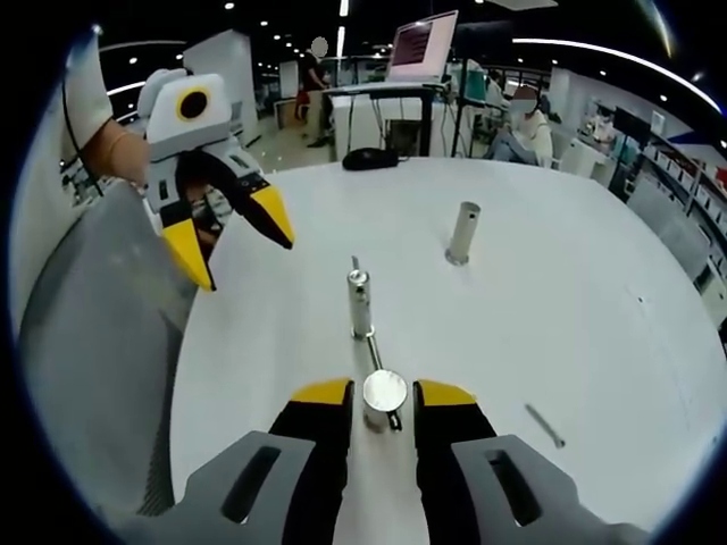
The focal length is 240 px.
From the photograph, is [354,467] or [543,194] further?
[543,194]

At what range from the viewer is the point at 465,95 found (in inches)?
50.16

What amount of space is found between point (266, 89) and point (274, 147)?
190.5 cm

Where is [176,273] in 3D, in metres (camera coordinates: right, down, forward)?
(-0.231, -0.003, 0.208)

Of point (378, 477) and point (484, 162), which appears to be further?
point (484, 162)

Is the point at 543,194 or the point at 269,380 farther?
the point at 543,194

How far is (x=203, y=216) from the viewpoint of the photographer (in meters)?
0.687

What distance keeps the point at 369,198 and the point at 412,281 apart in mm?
174

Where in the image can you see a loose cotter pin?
(545,426)

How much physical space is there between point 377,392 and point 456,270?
0.560ft

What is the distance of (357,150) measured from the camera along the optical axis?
41.2cm

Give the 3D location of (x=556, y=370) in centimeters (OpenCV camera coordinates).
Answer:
(15.5, 8.2, 15.3)

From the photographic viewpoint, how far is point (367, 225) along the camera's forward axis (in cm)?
29.5

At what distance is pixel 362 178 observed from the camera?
1.310ft

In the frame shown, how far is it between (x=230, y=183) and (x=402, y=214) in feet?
0.730

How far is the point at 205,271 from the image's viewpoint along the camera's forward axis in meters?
0.104

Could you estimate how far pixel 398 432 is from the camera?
133 mm

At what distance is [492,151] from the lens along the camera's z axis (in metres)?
1.628
